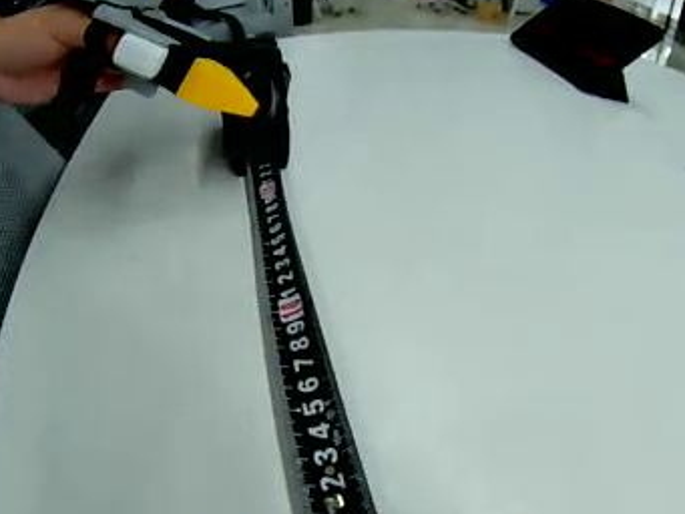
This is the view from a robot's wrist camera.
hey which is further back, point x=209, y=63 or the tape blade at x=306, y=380 Point x=209, y=63.
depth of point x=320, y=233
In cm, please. 23.6 cm.
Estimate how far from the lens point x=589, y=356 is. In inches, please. 6.8 in.
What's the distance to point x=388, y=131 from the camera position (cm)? 32.0 cm.
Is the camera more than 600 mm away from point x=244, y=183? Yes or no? No.
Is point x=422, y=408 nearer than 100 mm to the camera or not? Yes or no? No.
